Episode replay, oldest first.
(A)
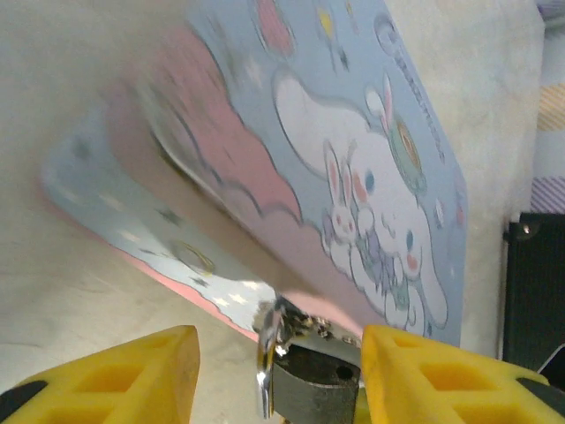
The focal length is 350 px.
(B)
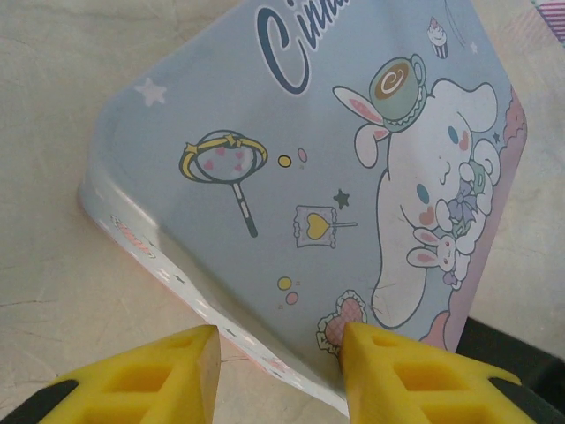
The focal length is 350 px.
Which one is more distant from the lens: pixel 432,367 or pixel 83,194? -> pixel 83,194
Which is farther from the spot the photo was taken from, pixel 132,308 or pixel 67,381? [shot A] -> pixel 132,308
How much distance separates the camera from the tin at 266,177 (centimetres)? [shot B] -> roughly 8.9 cm
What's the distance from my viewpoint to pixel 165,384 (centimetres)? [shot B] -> roughly 6.4 cm
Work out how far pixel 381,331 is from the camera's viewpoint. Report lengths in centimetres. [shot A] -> roughly 8.0 cm
